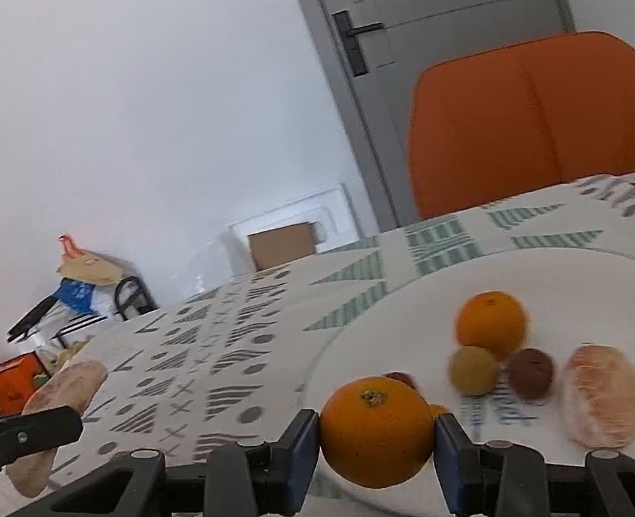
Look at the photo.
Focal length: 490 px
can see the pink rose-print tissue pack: False.
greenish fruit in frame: True.
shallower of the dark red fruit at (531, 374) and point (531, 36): The dark red fruit at (531, 374).
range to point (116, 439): 0.345m.
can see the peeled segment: True.
